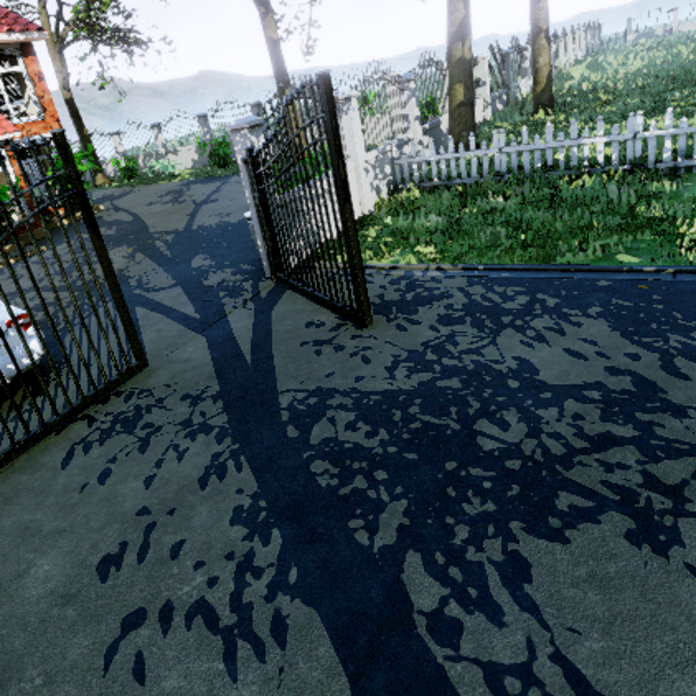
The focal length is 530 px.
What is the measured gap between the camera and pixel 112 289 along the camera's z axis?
5.94 meters

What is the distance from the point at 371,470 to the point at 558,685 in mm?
1840

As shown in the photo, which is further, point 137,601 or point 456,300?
point 456,300

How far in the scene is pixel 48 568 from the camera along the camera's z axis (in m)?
3.95

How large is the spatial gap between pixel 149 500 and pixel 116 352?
3418 mm

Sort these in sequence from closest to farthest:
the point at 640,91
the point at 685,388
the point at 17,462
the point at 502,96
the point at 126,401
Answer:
the point at 685,388, the point at 17,462, the point at 126,401, the point at 640,91, the point at 502,96

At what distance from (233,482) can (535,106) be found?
1686 cm

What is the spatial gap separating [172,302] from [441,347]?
487cm

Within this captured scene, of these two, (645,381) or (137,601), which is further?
(645,381)

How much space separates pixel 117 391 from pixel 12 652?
10.4 ft

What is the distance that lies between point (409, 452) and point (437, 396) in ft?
2.65

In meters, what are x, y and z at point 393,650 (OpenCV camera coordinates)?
(0.23, 1.63, 3.07)

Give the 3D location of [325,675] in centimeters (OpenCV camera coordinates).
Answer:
(-13, 173, 301)

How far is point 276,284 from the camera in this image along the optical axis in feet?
28.0

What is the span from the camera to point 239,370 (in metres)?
6.14

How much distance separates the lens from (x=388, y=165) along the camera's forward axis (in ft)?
39.6

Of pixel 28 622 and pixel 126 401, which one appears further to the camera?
pixel 126 401

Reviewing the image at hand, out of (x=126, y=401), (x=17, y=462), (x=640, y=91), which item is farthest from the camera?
(x=640, y=91)

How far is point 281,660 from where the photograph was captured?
3.11 m

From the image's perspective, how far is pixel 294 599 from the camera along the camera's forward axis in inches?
135

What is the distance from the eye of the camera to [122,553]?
396cm

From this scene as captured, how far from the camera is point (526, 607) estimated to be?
125 inches

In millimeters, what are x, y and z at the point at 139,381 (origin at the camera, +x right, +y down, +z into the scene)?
(-2547, 392, 6300)
